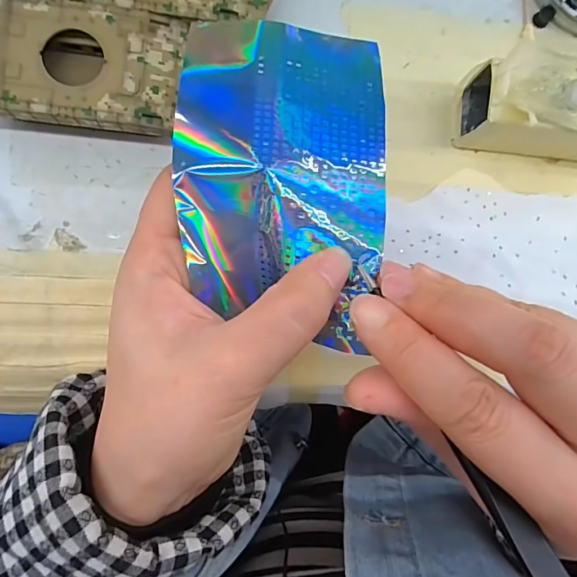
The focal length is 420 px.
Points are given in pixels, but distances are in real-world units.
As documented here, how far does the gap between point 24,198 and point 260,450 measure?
0.16 metres

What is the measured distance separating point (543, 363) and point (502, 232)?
0.437 ft

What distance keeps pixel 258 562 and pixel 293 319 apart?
19.2 cm

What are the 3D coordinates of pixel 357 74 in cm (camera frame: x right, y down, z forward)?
(2.7, -8.2, 16.0)

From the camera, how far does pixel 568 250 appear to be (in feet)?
0.72

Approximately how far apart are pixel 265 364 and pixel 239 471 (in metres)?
0.09

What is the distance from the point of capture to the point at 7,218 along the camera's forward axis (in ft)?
0.64

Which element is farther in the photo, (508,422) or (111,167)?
(111,167)

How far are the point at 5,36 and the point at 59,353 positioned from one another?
0.14m

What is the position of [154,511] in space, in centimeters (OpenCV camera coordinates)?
(-4.6, 7.6, 14.2)

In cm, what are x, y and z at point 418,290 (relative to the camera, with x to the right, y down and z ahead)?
(4.0, 0.1, 12.9)

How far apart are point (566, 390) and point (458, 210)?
132 mm

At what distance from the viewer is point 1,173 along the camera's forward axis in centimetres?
19.5

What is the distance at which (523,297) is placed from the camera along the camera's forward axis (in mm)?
218

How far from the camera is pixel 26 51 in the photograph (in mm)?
173

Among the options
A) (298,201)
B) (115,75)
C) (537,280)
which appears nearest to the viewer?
(298,201)

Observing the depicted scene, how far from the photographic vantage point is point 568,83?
186 millimetres

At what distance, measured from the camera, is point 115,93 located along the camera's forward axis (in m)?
0.18

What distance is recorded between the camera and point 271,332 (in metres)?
0.12

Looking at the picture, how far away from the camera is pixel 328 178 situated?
145 mm

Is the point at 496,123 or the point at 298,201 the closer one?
the point at 298,201

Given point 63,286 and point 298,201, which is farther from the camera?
point 63,286

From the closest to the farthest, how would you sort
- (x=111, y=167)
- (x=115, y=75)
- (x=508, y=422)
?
(x=508, y=422), (x=115, y=75), (x=111, y=167)
